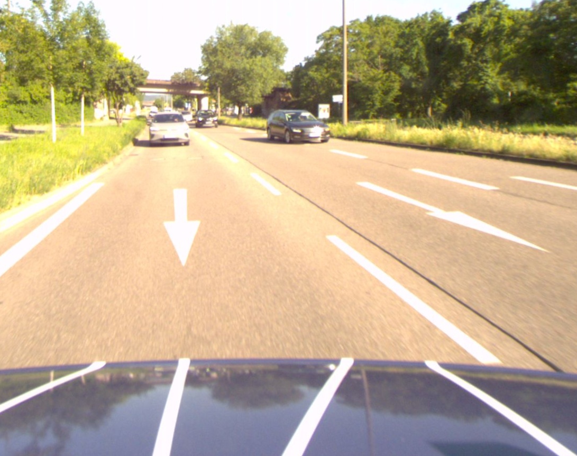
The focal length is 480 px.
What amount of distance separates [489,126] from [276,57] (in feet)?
64.4

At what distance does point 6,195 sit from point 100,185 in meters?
3.29

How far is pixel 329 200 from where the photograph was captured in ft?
34.9

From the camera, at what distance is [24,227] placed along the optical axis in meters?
6.74

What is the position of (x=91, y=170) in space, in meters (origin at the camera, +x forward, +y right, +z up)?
(11.05, -4.83, 1.29)

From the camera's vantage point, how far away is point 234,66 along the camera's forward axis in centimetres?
4466

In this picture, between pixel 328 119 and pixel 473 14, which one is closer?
pixel 473 14

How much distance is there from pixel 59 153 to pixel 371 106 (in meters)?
57.7

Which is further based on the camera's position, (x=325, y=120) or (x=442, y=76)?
(x=325, y=120)

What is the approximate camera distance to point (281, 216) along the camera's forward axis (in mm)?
8976

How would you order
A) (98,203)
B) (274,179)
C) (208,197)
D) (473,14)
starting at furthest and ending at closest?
(473,14) → (274,179) → (208,197) → (98,203)

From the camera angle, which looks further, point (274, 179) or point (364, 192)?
point (274, 179)

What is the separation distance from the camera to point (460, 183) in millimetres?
13340

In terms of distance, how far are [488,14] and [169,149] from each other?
37.6 meters

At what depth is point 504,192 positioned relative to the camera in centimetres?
1194

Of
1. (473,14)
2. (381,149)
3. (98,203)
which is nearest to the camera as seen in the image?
(98,203)

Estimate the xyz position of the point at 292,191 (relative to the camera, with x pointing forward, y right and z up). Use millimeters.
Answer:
(11673, -18, 861)

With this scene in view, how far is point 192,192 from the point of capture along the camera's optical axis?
1143 cm

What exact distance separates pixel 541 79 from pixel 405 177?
87.0 feet

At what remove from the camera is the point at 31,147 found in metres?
17.2

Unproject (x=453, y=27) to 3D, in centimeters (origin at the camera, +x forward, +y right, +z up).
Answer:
(4851, 1571, 1962)

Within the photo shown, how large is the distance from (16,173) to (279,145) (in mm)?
13450

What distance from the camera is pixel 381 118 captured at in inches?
2676
